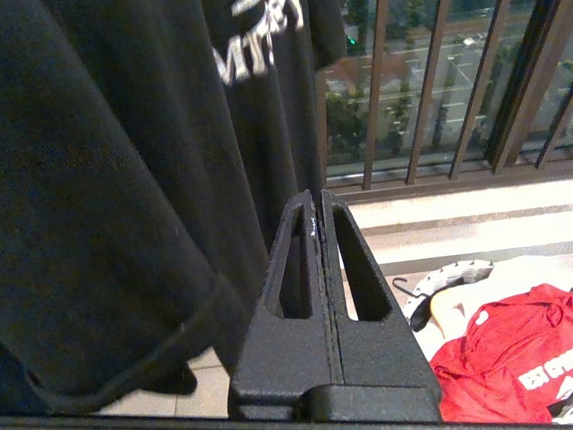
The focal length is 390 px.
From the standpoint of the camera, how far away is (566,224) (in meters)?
1.202

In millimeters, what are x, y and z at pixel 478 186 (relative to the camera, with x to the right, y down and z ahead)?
(558, -84, 1139)

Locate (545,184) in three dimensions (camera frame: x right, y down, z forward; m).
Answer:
(0.754, -0.088, 1.139)

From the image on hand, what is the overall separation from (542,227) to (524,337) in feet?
1.988

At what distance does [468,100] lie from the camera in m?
0.990

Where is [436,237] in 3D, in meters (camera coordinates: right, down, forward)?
(0.457, 0.071, 1.199)

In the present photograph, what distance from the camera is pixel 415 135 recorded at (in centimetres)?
103.4

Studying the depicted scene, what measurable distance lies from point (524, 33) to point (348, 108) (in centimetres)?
43.0

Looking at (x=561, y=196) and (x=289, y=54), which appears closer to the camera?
(x=289, y=54)

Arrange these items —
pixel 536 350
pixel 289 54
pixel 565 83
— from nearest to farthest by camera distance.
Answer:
pixel 289 54 < pixel 536 350 < pixel 565 83

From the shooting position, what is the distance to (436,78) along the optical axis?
0.942 m

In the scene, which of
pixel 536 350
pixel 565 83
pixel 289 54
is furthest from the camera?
pixel 565 83

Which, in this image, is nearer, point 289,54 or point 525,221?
point 289,54

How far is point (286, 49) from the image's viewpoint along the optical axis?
336 mm

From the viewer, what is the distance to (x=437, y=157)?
1131 millimetres

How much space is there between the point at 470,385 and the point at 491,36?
0.730m

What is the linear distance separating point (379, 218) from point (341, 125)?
0.947 feet

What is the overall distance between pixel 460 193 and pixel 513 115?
24.8 cm

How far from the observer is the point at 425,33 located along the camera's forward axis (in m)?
0.855

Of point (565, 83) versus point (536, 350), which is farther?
point (565, 83)

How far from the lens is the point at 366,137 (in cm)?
104.5

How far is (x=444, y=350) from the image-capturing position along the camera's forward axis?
2.476 feet

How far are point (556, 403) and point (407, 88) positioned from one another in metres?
0.722
